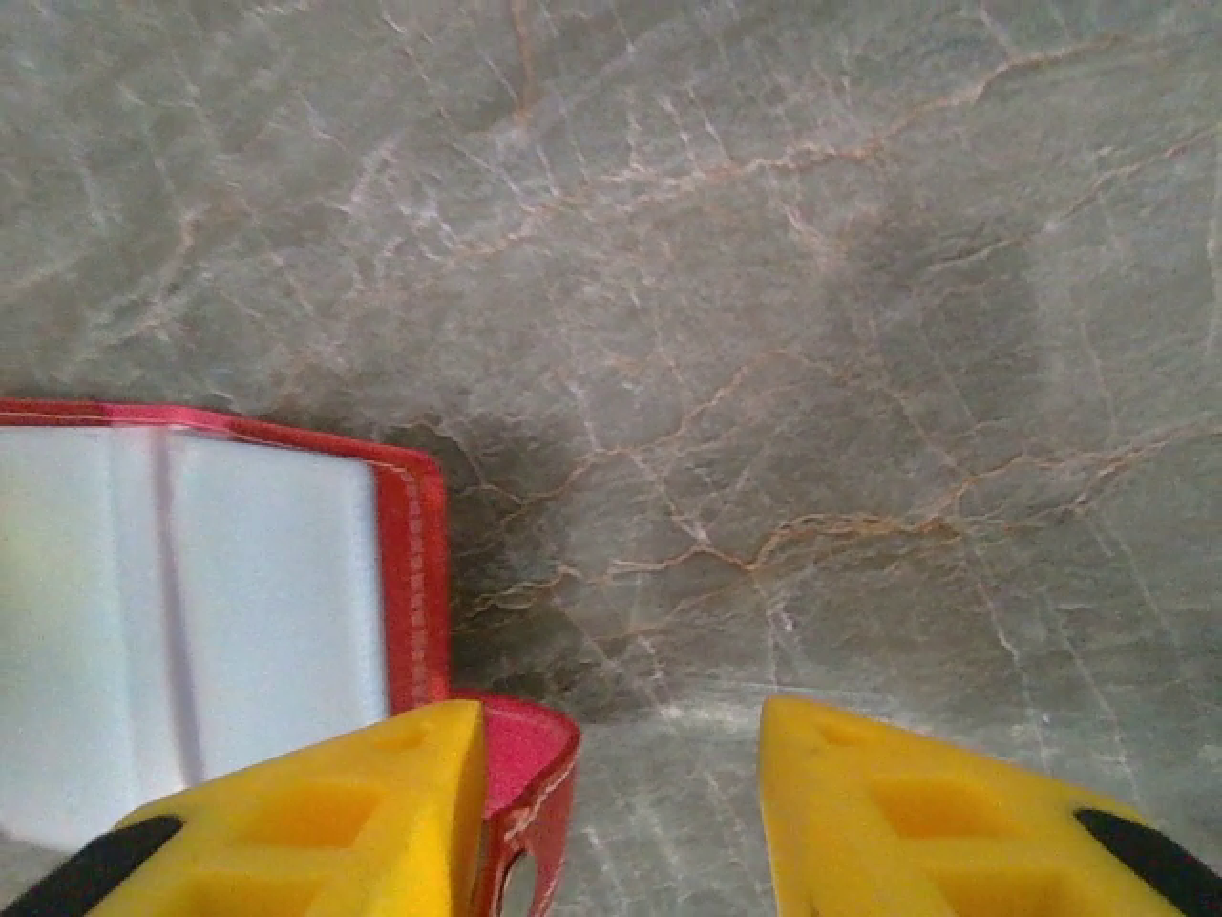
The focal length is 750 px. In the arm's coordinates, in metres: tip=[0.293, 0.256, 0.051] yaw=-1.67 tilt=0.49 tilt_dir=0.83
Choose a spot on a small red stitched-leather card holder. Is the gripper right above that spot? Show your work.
Small red stitched-leather card holder: pixel (222, 583)
Spot straight below the gripper: (700, 633)
Error right in the image: about -0.092 m
Error up in the image: about 0.001 m
Image right, in the arm's axes = (cos(yaw), sin(yaw)) = (cos(-1.67), sin(-1.67)) = (-0.099, -0.995)
Image up, in the arm's axes = (-sin(yaw), cos(yaw)) = (0.995, -0.099)
Move = error right * image right + error up * image up = -0.092 * (-0.099, -0.995) + 0.001 * (0.995, -0.099) = (0.010, 0.091) m
New position = tip + move = (0.293, 0.256) + (0.010, 0.091) = (0.303, 0.347) m
Distance to move = sqrt(0.010^2 + 0.091^2) = 0.092 m
Lined up (within 0.02 m)? 0.092 >= 0.02, so no
